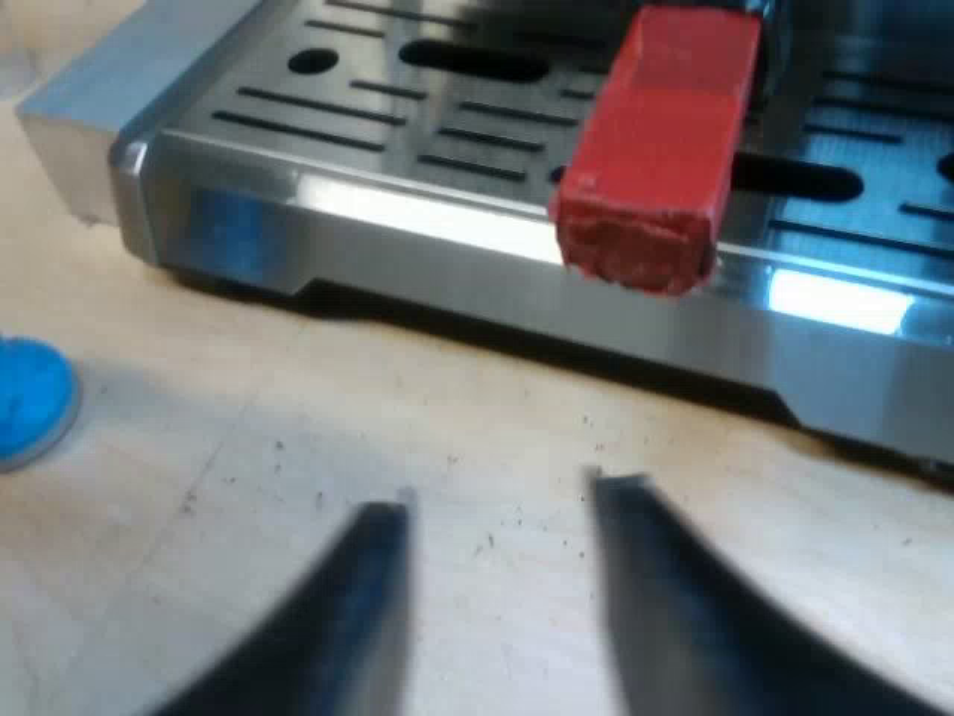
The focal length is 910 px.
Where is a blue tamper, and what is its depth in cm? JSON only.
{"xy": [23, 403], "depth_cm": 29.3}
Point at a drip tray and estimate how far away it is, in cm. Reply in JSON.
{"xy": [447, 224], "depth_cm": 27.6}
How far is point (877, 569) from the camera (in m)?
0.247
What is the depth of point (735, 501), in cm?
26.4
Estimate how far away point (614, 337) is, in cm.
27.1
